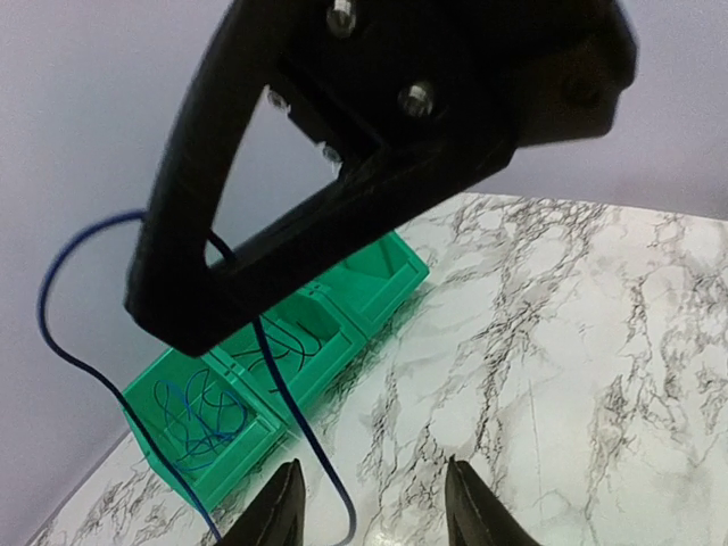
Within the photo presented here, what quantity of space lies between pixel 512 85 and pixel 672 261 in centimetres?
44.3

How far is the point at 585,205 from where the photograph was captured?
1.640 ft

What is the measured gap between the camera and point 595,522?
0.206 metres

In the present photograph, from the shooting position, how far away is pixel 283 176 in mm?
610

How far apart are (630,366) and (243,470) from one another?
1.200ft

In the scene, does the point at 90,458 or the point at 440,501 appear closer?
the point at 440,501

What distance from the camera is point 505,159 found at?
7.6cm

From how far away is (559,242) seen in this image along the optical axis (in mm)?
457

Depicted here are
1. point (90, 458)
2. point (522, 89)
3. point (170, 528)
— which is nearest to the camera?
point (522, 89)

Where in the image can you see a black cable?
[284,347]

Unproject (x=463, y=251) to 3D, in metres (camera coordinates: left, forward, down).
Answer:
(-0.124, 0.506, -0.039)

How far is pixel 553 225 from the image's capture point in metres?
0.487

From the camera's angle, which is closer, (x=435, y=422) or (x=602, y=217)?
(x=435, y=422)

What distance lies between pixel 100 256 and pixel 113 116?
180mm

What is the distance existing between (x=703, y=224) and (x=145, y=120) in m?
0.759

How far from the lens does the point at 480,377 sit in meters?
0.347

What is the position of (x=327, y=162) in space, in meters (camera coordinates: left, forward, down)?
(0.080, 0.673, -0.215)

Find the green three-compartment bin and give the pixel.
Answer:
[375,284]

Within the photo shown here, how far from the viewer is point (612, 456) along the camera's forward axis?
0.781 ft
